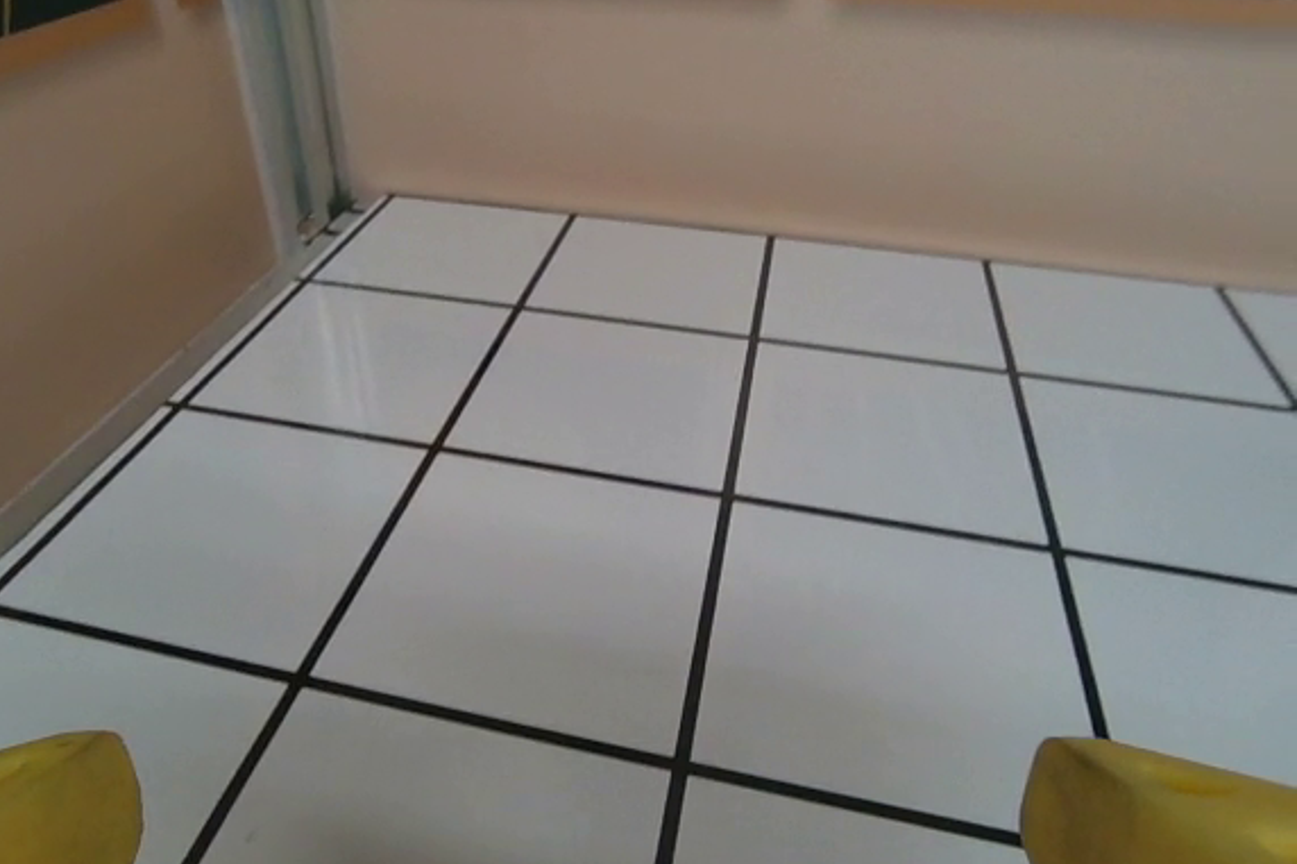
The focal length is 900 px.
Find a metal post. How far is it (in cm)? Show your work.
Position in the image: (289, 64)
Endpoints: (242, 84), (332, 67)
Size in the image = √((332 − 242)² + (84 − 67)²) = 92 px
True size ≈ 5.0 cm
Distance = focal length × true size / size in the image = 900 × 5.0 / 92 = 48.9 cm
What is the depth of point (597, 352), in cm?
35.8
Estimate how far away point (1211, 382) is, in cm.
34.2
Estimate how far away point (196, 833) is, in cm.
19.9
